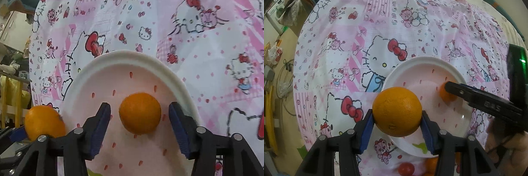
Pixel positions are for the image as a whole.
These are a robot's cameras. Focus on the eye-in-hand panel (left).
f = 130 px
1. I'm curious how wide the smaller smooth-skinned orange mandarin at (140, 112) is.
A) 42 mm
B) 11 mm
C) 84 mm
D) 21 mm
A) 42 mm
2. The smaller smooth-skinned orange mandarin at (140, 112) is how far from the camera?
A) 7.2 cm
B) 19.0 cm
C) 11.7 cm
C) 11.7 cm
